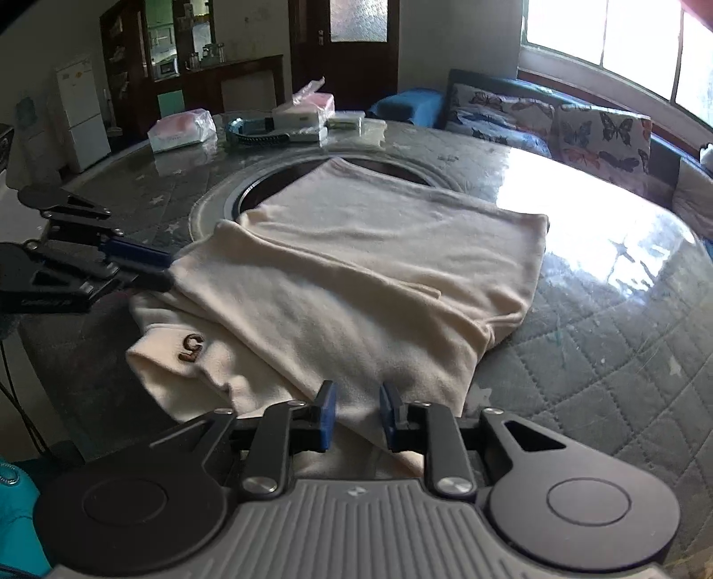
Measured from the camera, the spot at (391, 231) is 30.4cm away.
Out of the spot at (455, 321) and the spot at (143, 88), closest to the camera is the spot at (455, 321).
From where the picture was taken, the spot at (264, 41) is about 187.3cm away.
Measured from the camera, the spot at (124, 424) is 16.5cm away.
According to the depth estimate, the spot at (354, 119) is 55.2cm from the camera.
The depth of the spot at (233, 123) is 49.0cm.
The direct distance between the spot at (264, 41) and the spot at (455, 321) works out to 279.4cm.
